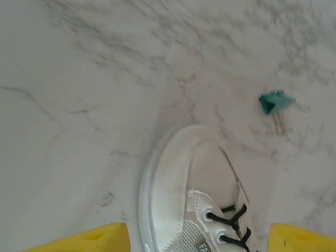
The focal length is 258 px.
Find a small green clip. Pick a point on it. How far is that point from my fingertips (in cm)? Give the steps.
Where the fingertips would meet: pixel (198, 236), depth ≈ 9.5 cm
Small green clip: pixel (276, 102), depth ≈ 32.9 cm
Ahead = object depth - fingertip depth = 32.9 - 9.5 = 23.4 cm
Right of the fingertips ≈ 10.1 cm
Down from the fingertips ≈ -9.9 cm
Total distance = sqrt(ahead^2 + right^2 + down^2) = sqrt(23.4^2 + 10.1^2 + (-9.9)^2) = 27.3 cm
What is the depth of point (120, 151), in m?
0.213
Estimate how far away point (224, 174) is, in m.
0.211
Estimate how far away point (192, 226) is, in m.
0.184
